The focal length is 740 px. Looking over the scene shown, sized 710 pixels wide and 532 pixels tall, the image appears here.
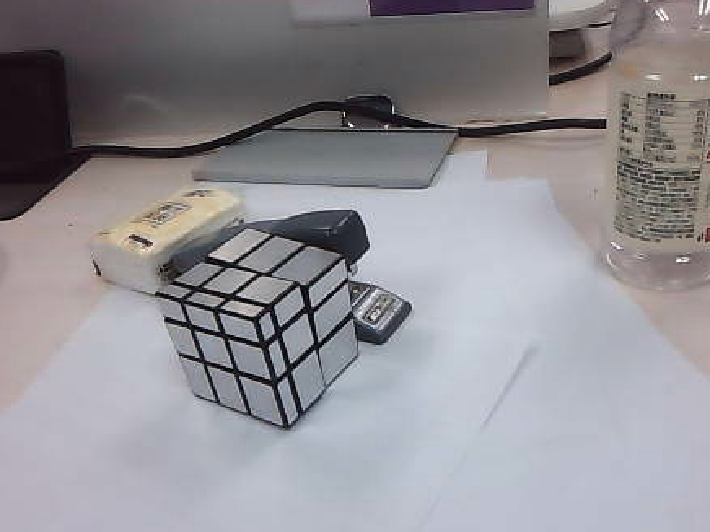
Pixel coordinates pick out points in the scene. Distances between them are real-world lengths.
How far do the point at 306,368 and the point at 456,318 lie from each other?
90 mm

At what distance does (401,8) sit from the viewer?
0.55 m

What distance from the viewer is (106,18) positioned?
2.005 ft

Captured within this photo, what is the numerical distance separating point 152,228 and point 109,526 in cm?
19.0

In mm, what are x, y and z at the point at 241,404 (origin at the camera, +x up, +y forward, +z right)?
(-60, 325, -49)

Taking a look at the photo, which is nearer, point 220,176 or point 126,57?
point 220,176

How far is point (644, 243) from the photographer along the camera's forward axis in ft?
1.17

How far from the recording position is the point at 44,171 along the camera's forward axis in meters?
0.61

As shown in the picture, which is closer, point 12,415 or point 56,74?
point 12,415

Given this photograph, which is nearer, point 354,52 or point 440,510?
point 440,510

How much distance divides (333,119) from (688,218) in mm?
335

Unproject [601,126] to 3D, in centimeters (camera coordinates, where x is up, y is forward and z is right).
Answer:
(10.4, 54.0, 18.3)

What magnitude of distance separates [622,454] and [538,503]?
0.135 feet

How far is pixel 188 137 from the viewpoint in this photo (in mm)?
639

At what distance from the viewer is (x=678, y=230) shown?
345mm

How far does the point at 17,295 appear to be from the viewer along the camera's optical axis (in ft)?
1.48

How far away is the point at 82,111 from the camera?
65.9 cm
